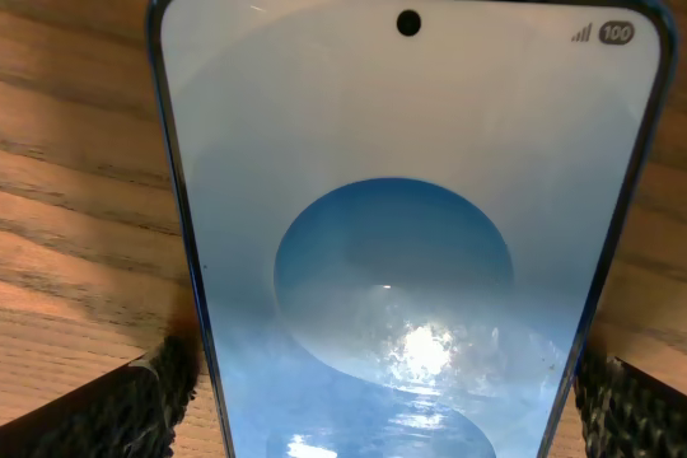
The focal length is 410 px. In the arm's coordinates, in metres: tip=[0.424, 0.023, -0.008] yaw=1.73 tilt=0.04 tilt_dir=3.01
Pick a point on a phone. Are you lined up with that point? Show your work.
Phone: at (410, 135)
Going straight down, the gripper lands at: (381, 375)
Gap right in the picture ≈ 0.004 m
Gap up in the picture ≈ 0.057 m
Picture right, in the arm's axes = (cos(yaw), sin(yaw)) = (cos(1.73), sin(1.73)) = (-0.159, 0.987)
Picture up, in the arm's axes = (-sin(yaw), cos(yaw)) = (-0.987, -0.159)
Move = gap right * picture right + gap up * picture up = 0.004 * (-0.159, 0.987) + 0.057 * (-0.987, -0.159) = (-0.057, -0.005) m
Target = tip + move = (0.424, 0.023) + (-0.057, -0.005) = (0.367, 0.018) m
Distance to move = sqrt((-0.057)^2 + (-0.005)^2) = 0.057 m
Lined up (within 0.02 m)? 0.057 >= 0.02, so no
